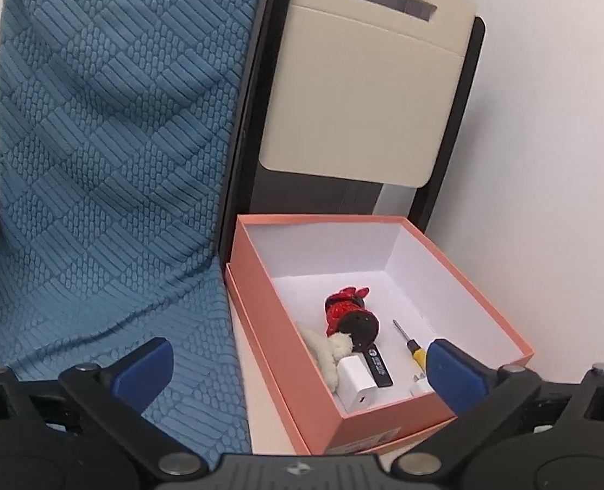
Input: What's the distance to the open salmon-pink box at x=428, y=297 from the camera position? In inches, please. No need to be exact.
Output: approximately 26 inches
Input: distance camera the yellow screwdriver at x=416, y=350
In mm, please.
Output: approximately 576 millimetres
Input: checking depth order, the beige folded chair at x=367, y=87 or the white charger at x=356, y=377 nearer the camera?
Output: the white charger
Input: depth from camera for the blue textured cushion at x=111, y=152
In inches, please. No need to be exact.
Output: approximately 20 inches
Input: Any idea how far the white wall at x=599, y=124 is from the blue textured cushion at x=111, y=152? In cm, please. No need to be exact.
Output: approximately 74 centimetres
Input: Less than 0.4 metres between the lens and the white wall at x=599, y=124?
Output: no
